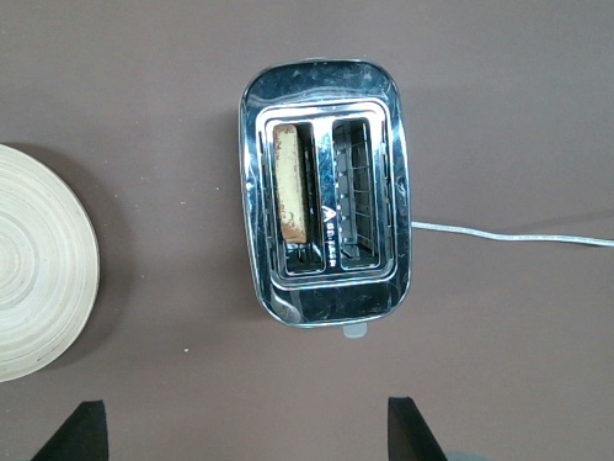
<question>how far left right up down to get on the silver toaster at [321, 136]</question>
<answer>5.2cm to the right; 11.6cm up</answer>
<question>Depth of the silver toaster at [321, 136] from the viewer?</question>
<answer>roughly 43.2cm</answer>
